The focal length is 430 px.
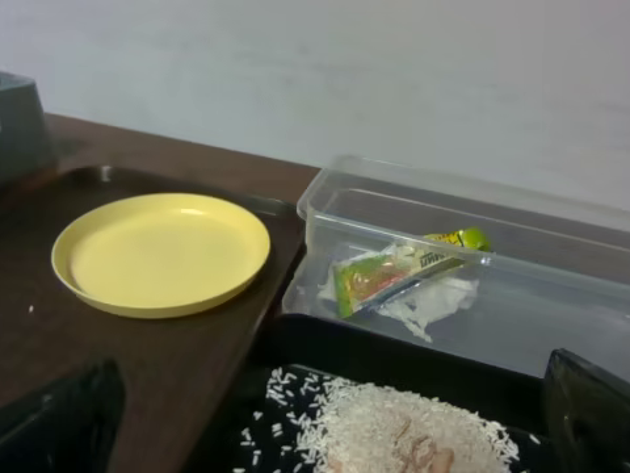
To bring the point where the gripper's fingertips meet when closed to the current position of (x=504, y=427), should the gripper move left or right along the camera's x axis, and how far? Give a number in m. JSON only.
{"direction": "right", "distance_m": 0.122}

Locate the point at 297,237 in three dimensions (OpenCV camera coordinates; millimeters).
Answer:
(-18, 1, 453)

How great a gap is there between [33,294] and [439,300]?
0.323m

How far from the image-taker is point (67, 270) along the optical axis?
1.176ft

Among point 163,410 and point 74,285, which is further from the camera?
point 74,285

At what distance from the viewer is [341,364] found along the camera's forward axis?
0.298m

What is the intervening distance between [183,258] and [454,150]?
0.372 m

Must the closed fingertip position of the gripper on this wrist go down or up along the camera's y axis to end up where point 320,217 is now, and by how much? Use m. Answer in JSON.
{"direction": "up", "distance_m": 0.048}

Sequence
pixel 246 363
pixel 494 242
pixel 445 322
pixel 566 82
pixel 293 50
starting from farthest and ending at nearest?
pixel 293 50, pixel 566 82, pixel 494 242, pixel 445 322, pixel 246 363

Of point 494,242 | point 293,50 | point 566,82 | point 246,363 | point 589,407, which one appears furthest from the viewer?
point 293,50

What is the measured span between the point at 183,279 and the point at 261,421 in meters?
0.156

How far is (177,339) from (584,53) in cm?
51.8

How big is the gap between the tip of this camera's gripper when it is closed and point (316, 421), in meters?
0.189

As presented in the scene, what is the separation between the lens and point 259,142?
2.066ft

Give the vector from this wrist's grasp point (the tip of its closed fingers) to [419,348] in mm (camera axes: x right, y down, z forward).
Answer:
(68, 41, 188)

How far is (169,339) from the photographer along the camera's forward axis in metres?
0.314

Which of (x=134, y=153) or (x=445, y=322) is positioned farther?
(x=134, y=153)

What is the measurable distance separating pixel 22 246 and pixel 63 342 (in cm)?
14.5

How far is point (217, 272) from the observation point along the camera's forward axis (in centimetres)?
38.3

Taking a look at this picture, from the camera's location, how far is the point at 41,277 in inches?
14.12

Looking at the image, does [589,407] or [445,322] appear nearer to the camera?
[589,407]

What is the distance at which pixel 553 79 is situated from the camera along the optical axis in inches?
19.27

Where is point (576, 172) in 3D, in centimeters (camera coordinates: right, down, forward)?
(33.3, -8.1, 53.0)

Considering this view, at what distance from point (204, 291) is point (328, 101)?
0.332 meters

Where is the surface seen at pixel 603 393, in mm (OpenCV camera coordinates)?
(49, 27, 71)

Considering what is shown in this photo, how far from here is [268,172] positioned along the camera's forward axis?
59.0 cm

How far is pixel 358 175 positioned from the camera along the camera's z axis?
0.372 meters
